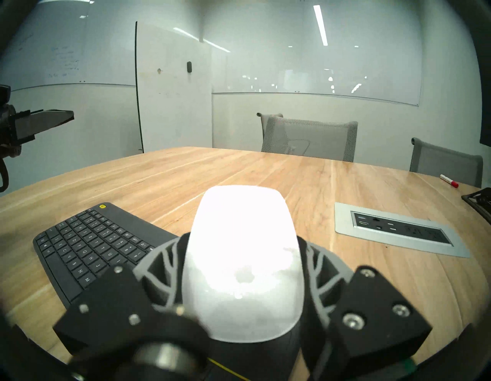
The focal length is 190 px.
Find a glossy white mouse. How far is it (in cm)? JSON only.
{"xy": [242, 277], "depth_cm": 8.9}
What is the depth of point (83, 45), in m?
1.263
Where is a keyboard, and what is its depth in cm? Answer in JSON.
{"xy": [104, 236], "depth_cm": 21.9}
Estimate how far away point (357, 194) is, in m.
0.437
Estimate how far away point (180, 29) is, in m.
2.254
